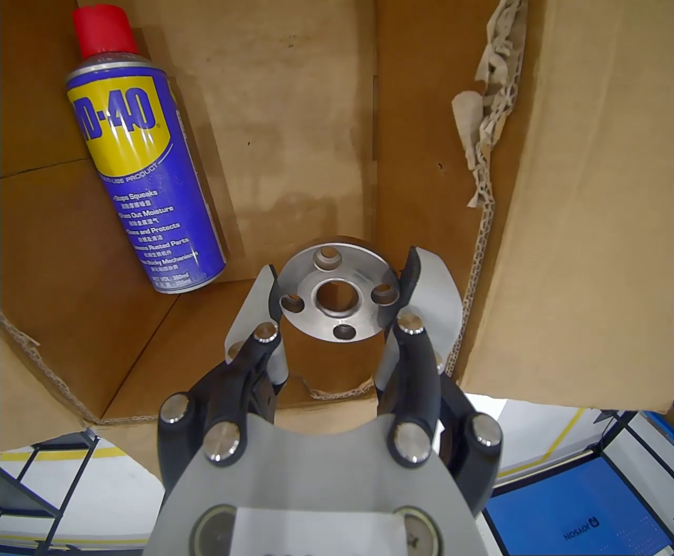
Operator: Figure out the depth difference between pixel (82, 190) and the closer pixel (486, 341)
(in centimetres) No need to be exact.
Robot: 3 cm more distance.
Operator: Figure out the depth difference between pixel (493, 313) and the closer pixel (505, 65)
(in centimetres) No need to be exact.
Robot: 4 cm more distance.
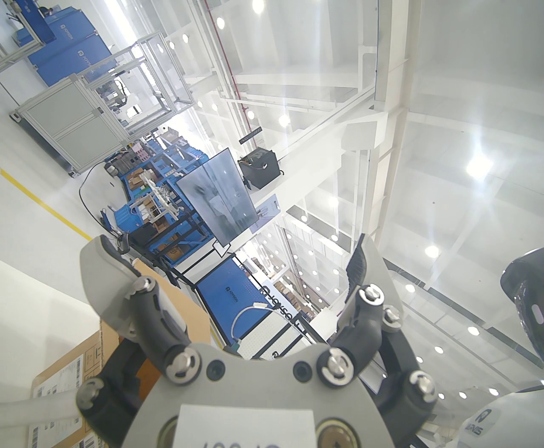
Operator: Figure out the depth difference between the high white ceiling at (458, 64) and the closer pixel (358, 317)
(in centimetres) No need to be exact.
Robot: 206 cm more distance.
